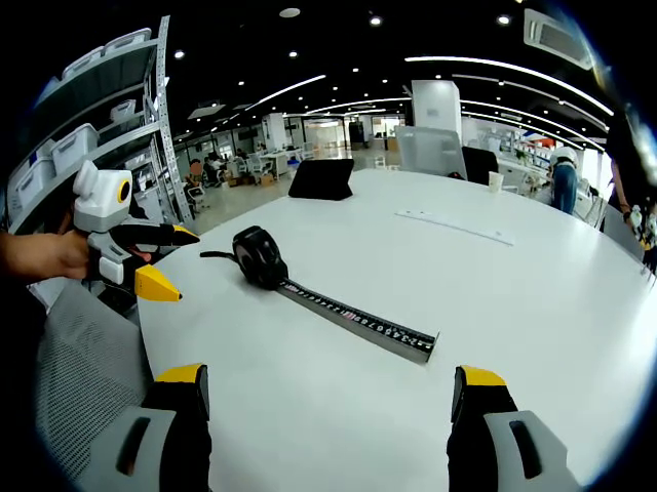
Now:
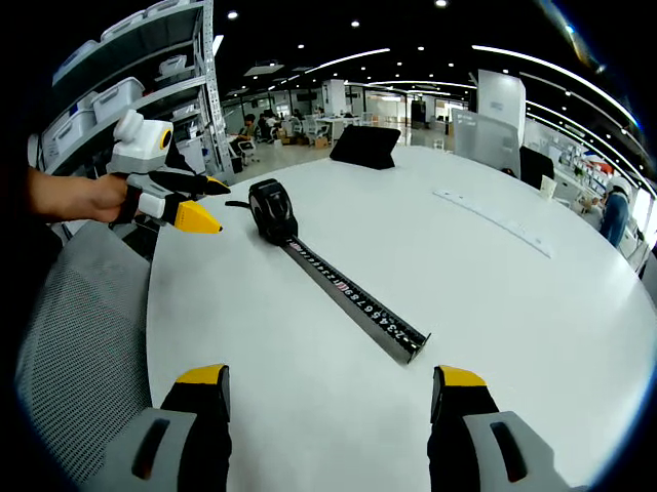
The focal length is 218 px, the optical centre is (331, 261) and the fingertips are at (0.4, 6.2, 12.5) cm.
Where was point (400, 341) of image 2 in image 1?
[416, 346]
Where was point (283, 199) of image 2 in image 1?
[272, 244]
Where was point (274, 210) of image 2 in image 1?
[265, 257]
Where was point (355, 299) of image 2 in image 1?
[365, 323]
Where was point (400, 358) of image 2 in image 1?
[419, 359]
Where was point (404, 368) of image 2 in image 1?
[423, 367]
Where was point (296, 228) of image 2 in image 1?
[286, 270]
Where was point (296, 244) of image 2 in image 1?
[290, 286]
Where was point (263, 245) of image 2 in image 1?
[255, 291]
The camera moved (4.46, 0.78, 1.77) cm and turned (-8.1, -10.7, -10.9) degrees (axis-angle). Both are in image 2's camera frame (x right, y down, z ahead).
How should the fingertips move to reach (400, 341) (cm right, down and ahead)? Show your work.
Match in image 1: (416, 346)
Lens distortion: significant, but it mostly cancels in the depth
With the camera's turn undone = (416, 346) rotated by (8.1, 10.7, 10.9) degrees = (445, 337)
Shift in x = 445 - 400 = 45 px
Pixels from centre = 445 - 331 = 114 px
Depth = (focal length × move right - pixels from centre × move ahead) / shift = (218 × 4.46 - 114 × 1.77) / 45 = (972.28 - 201.78) / 45 = 770.5 / 45 = 17.1 cm
Right of the camera ≈ 5.9 cm
Down from the camera ≈ 6.8 cm
Offset = (right, down, depth) - fingertips = (5.9, 6.8, 17.1) - (0.4, 6.2, 12.5) = (5.5, 0.6, 4.6) cm
Is that point where the fingertips would close? no
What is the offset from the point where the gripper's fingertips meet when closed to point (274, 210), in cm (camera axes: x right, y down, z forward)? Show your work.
Match in image 1: (265, 257)
Lens distortion: small
With the camera's turn undone = (265, 257) rotated by (8.1, 10.7, 10.9) degrees = (311, 218)
Shift in x = 311 - 274 = 37 px
Pixels from centre = 311 - 331 = -20 px
Depth = (focal length × move right - pixels from centre × move ahead) / shift = (218 × 4.46 - (-20) × 1.77) / 37 = (972.28 - (-35.4)) / 37 = 1007.68 / 37 = 27.2 cm
Right of the camera ≈ -7.4 cm
Down from the camera ≈ -6.7 cm
Offset = (right, down, depth) - fingertips = (-7.4, -6.7, 27.2) - (0.4, 6.2, 12.5) = (-7.8, -12.9, 14.7) cm
Is that point where the fingertips would close? no
